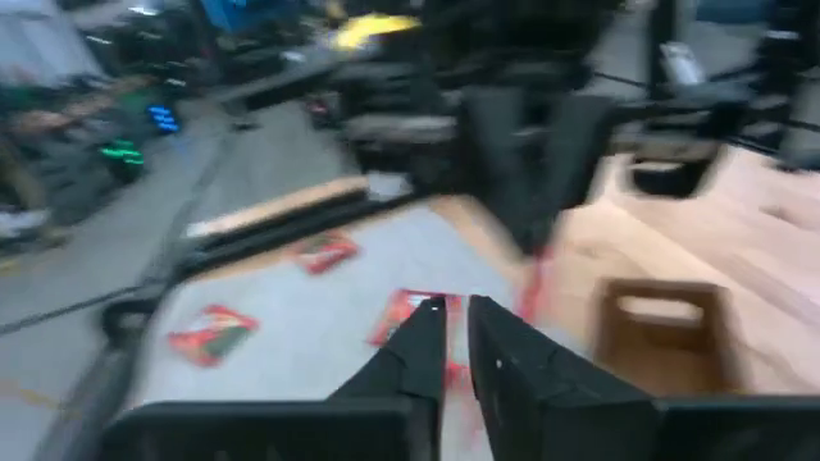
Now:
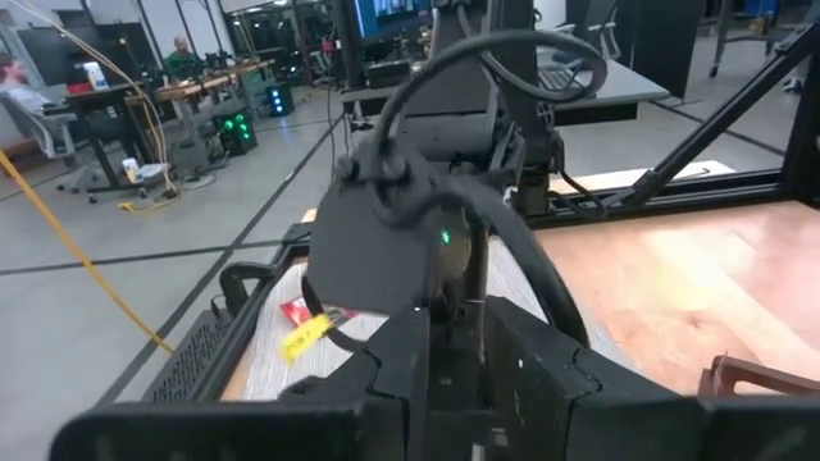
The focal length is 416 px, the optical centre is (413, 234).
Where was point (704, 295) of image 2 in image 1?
[598, 228]
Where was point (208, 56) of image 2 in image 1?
[70, 82]
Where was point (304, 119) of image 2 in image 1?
[199, 134]
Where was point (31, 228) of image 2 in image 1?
out of view
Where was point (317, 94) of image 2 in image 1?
[208, 104]
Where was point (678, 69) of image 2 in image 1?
hidden
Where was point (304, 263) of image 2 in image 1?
[198, 281]
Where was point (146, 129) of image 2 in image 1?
[10, 174]
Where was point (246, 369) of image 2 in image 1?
hidden
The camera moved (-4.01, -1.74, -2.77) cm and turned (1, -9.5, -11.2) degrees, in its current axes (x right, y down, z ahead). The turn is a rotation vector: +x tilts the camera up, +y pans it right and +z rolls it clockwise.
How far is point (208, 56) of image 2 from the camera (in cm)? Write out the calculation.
Same point in image 1: (70, 82)
Lens distortion: small
Without the rotation = (70, 82) rotated by (-1, 9.5, 11.2) degrees = (204, 55)
Parallax in x = 204 - 208 = -4 px, too small to triangulate
Depth by eye ≈ 447.4 cm
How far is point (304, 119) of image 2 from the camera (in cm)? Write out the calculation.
Same point in image 1: (199, 134)
Lens distortion: small
Without the rotation = (199, 134) rotated by (-1, 9.5, 11.2) degrees = (301, 117)
Parallax in x = 301 - 304 = -3 px, too small to triangulate
Depth by eye ≈ 525.0 cm
